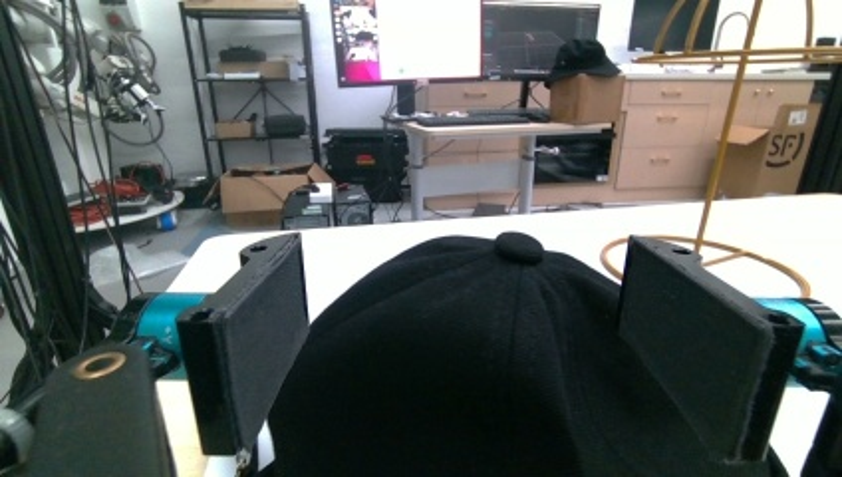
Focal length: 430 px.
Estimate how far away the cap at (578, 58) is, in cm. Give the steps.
True size: about 12.9 cm
Endpoints: (575, 39), (581, 73)
Size in pixels = sqrt((581 - 575)^2 + (73 - 39)^2) = 35 px
Distance = focal length * true size / size in pixels = 430 * 12.9 / 35 = 158.5 cm
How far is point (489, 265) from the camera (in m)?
0.143
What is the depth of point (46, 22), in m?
2.065
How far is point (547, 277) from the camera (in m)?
0.139
